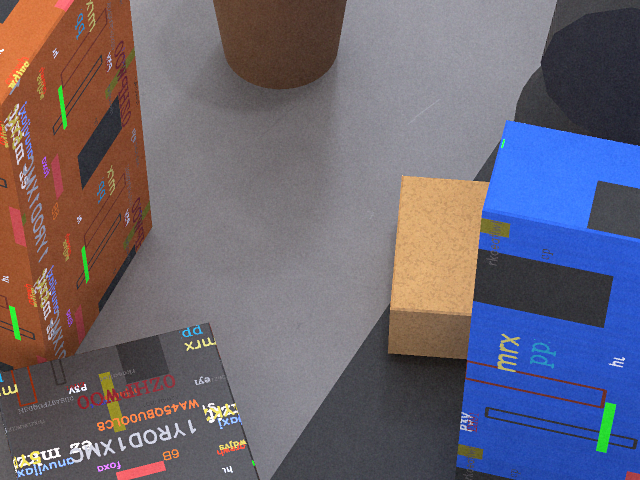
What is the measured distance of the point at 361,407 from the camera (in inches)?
33.78

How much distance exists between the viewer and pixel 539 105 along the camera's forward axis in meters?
0.91

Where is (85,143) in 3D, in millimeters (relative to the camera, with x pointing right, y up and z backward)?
(-87, 36, -806)

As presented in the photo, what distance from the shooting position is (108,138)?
82.7cm

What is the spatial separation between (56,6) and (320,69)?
0.748ft

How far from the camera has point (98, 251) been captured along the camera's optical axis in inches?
33.79

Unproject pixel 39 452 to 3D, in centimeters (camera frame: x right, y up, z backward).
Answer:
(-10.5, -8.0, -81.2)

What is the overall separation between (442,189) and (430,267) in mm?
40

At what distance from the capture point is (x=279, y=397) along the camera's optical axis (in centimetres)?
86.1

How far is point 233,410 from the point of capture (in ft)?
2.70

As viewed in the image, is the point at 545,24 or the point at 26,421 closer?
the point at 26,421

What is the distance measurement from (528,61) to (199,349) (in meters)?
0.23

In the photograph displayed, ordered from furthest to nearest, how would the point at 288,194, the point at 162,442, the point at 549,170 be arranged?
1. the point at 288,194
2. the point at 162,442
3. the point at 549,170

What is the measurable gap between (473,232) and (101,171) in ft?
0.50

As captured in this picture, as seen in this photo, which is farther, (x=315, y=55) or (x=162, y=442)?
(x=315, y=55)

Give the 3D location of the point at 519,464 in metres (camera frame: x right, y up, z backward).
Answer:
(0.075, -0.085, -0.818)

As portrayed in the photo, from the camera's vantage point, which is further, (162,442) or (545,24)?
(545,24)

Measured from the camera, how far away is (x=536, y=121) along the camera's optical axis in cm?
90.1

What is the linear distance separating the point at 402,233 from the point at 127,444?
0.470 feet

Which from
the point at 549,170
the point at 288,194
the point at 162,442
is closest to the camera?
the point at 549,170

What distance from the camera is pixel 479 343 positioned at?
761 millimetres

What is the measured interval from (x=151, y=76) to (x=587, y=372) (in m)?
0.29

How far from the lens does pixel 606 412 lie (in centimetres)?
77.5
